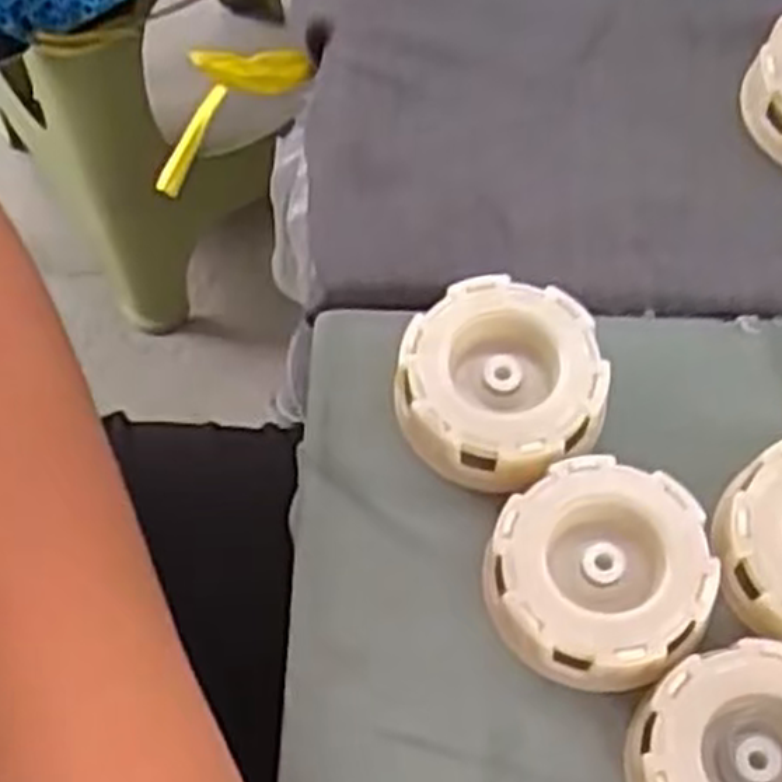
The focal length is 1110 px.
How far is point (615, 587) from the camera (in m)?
0.293
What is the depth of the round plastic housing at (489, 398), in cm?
32.3
